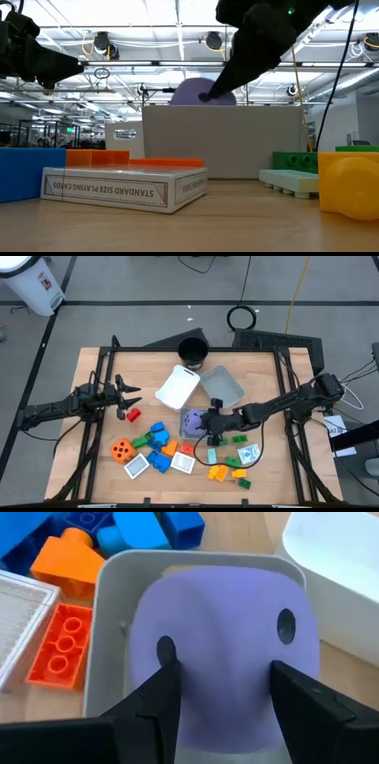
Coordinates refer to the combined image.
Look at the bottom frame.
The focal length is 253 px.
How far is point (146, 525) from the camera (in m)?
0.22
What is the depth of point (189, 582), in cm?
10.0
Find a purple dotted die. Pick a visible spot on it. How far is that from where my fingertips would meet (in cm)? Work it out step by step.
Where the fingertips would meet: pixel (229, 671), depth ~ 10.9 cm
Purple dotted die: pixel (222, 658), depth ~ 9.4 cm
Forward = object depth - fingertip depth = 9.4 - 10.9 = -1.5 cm
Right of the fingertips ~ -0.4 cm
Down from the fingertips ~ -0.7 cm
Straight-line distance = sqrt(forward**2 + right**2 + down**2) = sqrt((-1.5)**2 + (-0.4)**2 + (-0.7)**2) = 1.7 cm
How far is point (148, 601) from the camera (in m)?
0.12
